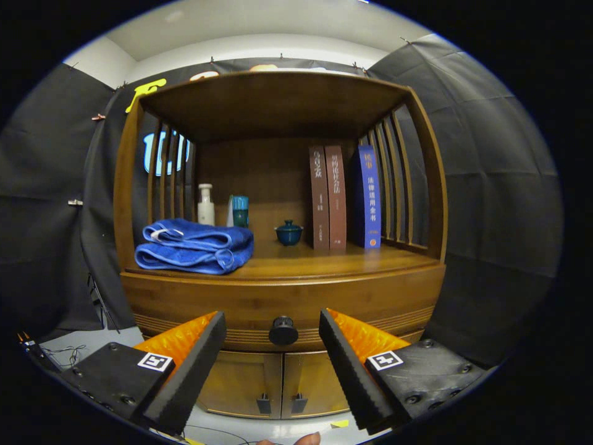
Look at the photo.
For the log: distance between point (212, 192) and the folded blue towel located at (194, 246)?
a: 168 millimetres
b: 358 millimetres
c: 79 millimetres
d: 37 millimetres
b
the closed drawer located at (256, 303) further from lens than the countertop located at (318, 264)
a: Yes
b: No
b
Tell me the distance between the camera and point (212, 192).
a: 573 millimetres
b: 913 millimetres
a
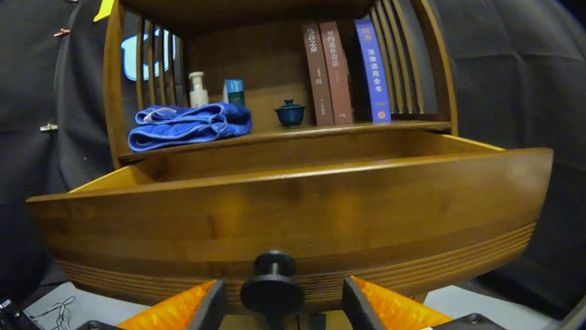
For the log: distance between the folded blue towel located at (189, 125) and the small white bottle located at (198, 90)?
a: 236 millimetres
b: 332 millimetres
a
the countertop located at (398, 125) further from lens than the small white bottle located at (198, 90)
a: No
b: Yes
a
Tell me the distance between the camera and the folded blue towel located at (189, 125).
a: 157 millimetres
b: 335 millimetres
b
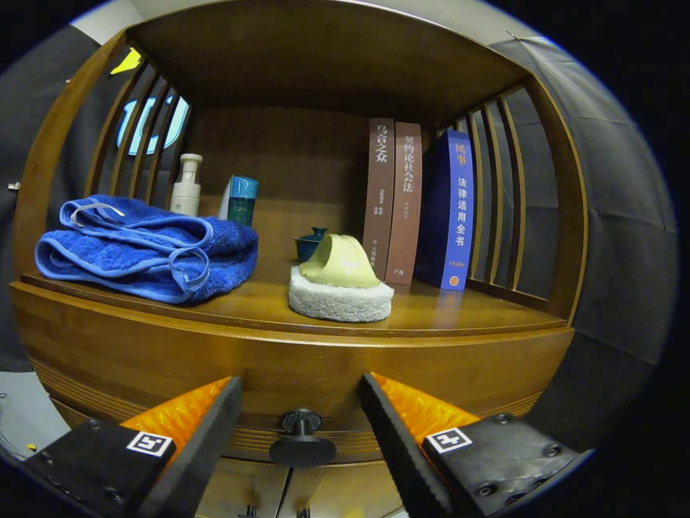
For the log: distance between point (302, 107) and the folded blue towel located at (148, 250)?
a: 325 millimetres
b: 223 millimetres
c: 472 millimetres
c
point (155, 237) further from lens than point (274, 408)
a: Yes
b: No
a
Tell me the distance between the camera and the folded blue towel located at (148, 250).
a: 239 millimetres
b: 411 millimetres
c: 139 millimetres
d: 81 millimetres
c
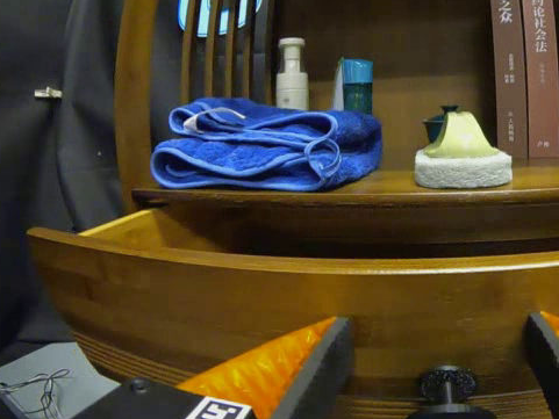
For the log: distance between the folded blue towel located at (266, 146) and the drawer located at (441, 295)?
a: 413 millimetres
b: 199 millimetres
b
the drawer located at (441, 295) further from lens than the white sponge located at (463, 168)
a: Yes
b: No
b
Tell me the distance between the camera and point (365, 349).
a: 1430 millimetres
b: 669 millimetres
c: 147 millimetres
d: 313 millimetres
c
